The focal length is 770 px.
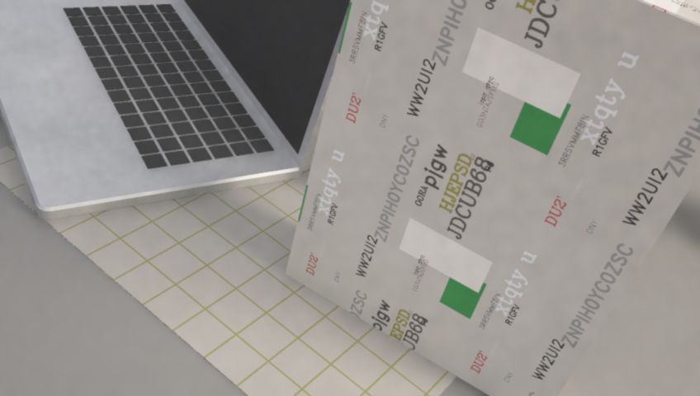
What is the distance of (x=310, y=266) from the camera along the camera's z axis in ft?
1.822

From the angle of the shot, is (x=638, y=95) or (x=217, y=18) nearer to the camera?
(x=638, y=95)

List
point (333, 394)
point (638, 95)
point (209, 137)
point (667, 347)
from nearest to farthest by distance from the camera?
point (638, 95), point (333, 394), point (667, 347), point (209, 137)

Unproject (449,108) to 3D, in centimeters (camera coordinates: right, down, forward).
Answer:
(5.6, -5.1, 43.7)

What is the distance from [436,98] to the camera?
0.439 m

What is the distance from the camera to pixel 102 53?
72.5 cm

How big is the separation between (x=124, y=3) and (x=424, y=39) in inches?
19.14

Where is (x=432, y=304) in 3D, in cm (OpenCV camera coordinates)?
(5.5, 7.1, 51.3)

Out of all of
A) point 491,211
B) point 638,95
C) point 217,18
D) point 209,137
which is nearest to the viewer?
point 638,95

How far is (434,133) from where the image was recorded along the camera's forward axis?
1.477ft

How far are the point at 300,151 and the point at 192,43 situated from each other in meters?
0.203

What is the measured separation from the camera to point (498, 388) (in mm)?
519

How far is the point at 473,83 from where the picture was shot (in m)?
0.423

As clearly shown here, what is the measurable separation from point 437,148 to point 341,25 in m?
0.179

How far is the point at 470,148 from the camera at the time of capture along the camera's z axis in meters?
0.443

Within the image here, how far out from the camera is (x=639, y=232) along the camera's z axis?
1.360 ft

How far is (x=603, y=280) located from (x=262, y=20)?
1.282 ft

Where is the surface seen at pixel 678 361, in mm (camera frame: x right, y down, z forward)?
(252, 126, 596)

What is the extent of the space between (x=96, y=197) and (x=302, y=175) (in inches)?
6.93

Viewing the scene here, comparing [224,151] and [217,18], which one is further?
[217,18]

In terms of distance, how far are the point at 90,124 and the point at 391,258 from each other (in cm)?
29.1

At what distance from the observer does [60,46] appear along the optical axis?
719mm

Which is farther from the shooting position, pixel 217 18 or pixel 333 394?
pixel 217 18
